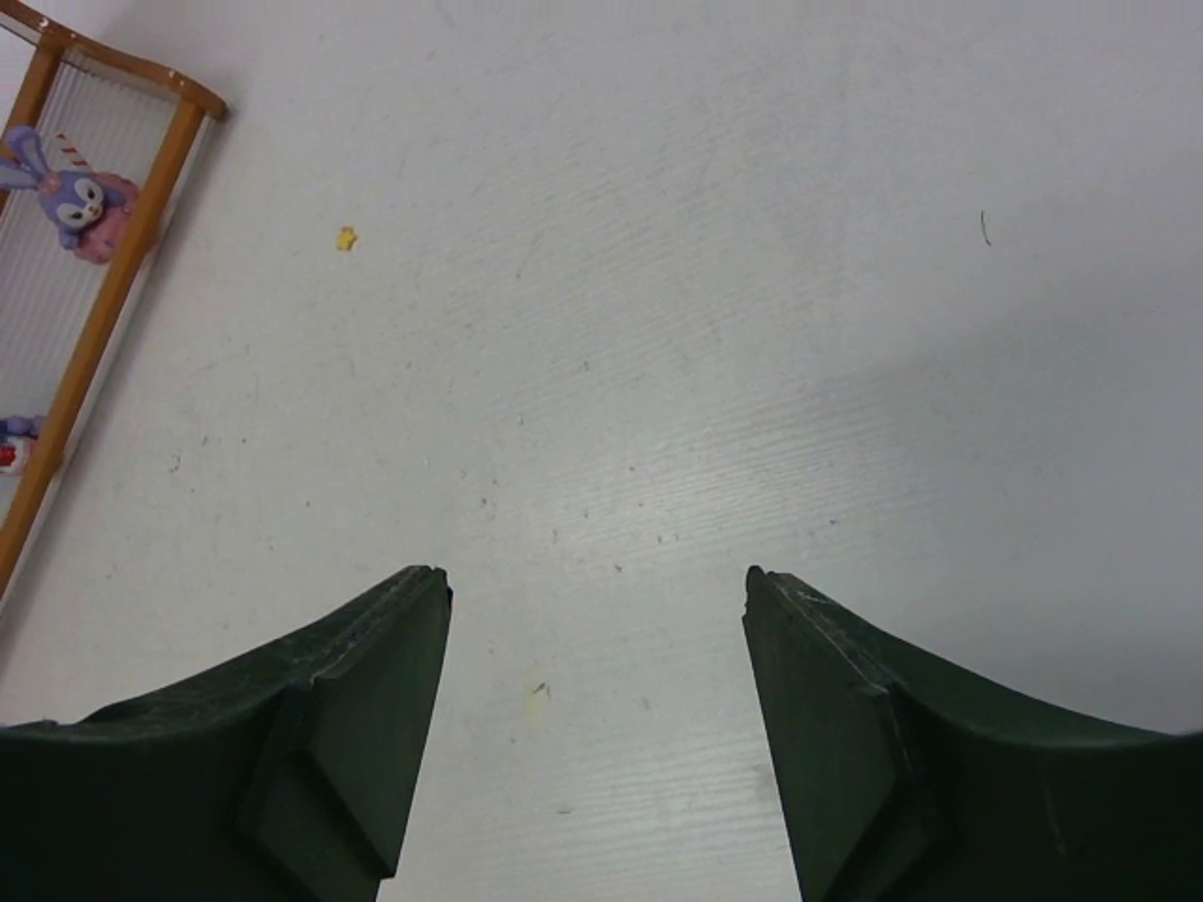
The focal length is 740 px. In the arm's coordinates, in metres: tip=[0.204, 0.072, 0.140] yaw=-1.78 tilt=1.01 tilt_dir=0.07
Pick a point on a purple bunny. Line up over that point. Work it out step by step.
Purple bunny: pixel (72, 198)
Spot straight below the gripper: (743, 527)
Offset right in the picture ≈ -0.372 m
Offset up in the picture ≈ 0.182 m
Picture right, in the arm's axes = (cos(yaw), sin(yaw)) = (cos(-1.78), sin(-1.78)) = (-0.208, -0.978)
Picture up, in the arm's axes = (-sin(yaw), cos(yaw)) = (0.978, -0.208)
Move = offset right × picture right + offset up × picture up = -0.372 × (-0.208, -0.978) + 0.182 × (0.978, -0.208) = (0.255, 0.326) m
New position = tip + move = (0.204, 0.072) + (0.255, 0.326) = (0.459, 0.398) m
Distance to move = √(0.255² + 0.326²) = 0.414 m
Lined up to begin with (within 0.02 m)? 0.414 ≥ 0.02, so no
